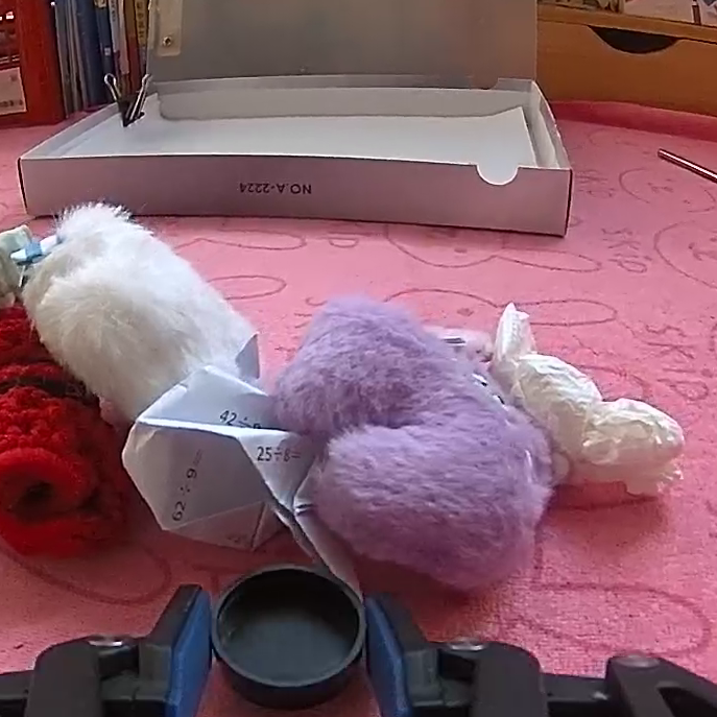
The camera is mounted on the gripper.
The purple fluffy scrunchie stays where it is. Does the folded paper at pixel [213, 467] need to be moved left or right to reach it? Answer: right
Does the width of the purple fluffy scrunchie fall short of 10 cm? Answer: Yes
